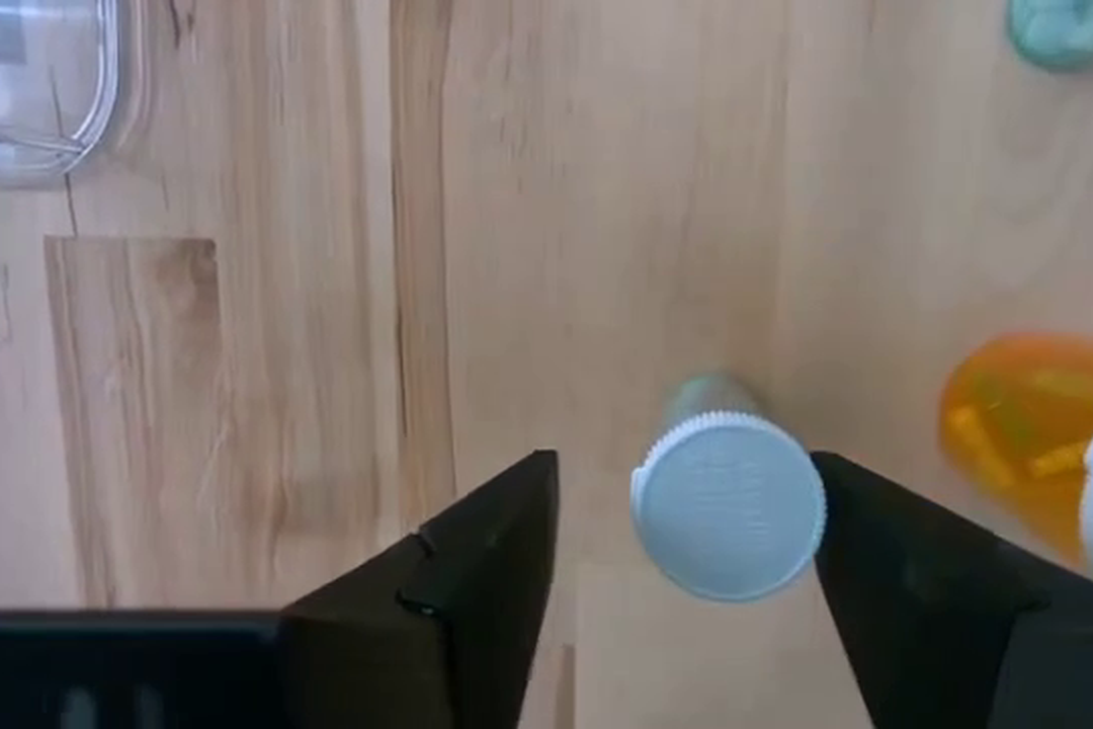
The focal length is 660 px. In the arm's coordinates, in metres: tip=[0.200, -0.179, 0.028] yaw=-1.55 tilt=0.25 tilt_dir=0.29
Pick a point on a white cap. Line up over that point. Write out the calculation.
White cap: pixel (727, 507)
Going straight down, the gripper lands at: (694, 484)
Error right in the image: about 0.003 m
Error up in the image: about 0.005 m, after correcting for the viewing angle (in raw pixels, the point is below the landing spot)
Image right, in the arm's axes = (cos(yaw), sin(yaw)) = (cos(-1.55), sin(-1.55)) = (0.021, -1.000)
Image up, in the arm's axes = (-sin(yaw), cos(yaw)) = (1.000, 0.021)
Move = error right * image right + error up * image up = 0.003 * (0.021, -1.000) + 0.005 * (1.000, 0.021) = (0.005, -0.003) m
Target = tip + move = (0.200, -0.179) + (0.005, -0.003) = (0.205, -0.182) m
Length of the move = sqrt(0.005^2 + (-0.003)^2) = 0.006 m
Lined up to begin with (within 0.02 m)? 0.006 < 0.02, so yes
